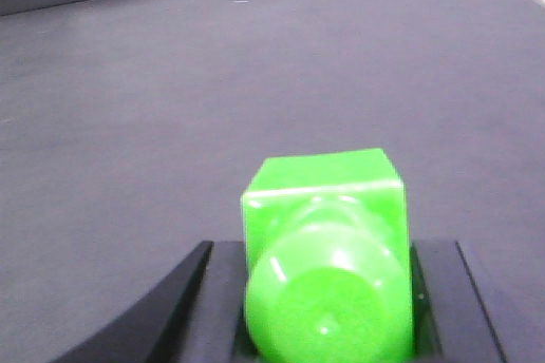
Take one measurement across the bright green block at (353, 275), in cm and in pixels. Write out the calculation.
Physical size: about 2.8 cm
Opposite edges: (248, 279), (411, 274)
Size in pixels = sqrt((411 - 248)^2 + (279 - 274)^2) = 163 px
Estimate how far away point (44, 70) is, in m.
0.77
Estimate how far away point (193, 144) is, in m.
0.66
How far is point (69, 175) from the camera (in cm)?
60.9
